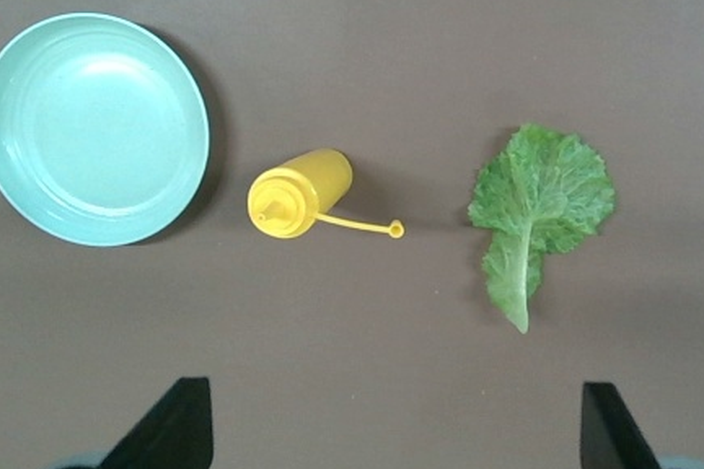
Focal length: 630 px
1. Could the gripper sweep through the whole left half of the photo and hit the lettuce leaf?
no
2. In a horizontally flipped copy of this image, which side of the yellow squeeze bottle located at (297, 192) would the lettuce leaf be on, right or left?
left
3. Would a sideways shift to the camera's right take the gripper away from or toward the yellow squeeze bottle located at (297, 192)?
away from
